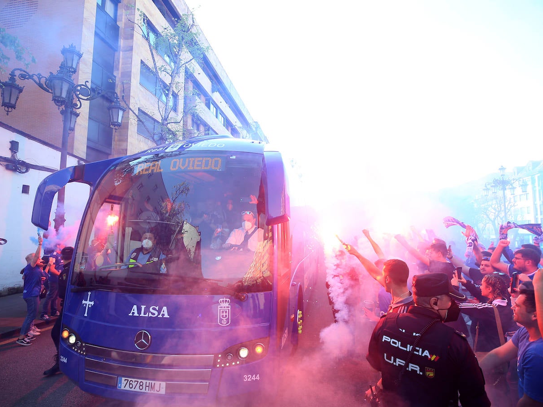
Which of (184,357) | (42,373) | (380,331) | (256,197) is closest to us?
(380,331)

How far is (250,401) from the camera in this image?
3102 millimetres

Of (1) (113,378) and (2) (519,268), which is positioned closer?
(1) (113,378)

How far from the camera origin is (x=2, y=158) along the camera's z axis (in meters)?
9.69

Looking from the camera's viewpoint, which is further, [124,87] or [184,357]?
[124,87]

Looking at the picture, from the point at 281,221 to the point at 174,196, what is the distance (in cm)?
152

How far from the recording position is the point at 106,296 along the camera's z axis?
3255 mm

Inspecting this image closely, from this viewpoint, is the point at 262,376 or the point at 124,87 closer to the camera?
the point at 262,376

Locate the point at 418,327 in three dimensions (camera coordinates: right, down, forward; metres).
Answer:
(0.97, 0.82, 2.06)

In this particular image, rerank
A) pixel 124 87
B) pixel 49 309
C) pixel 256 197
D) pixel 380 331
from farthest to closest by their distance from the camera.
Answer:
pixel 124 87, pixel 49 309, pixel 256 197, pixel 380 331

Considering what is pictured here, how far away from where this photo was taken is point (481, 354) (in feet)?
12.4

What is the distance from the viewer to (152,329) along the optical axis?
10.0 feet

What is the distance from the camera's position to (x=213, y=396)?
2946 mm

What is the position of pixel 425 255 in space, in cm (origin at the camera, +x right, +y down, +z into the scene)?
(287, 97, 583)

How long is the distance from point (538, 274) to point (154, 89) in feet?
70.6

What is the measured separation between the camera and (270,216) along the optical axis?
3.02 meters

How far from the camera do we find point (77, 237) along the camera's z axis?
149 inches

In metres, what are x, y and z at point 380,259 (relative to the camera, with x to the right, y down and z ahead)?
(1.54, 0.80, 4.43)

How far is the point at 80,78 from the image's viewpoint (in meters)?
14.1

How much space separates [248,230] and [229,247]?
0.29m

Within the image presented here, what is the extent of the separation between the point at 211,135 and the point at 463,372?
4.90 metres

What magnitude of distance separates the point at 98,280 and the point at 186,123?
21.3m

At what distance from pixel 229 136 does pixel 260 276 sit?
3.21 m
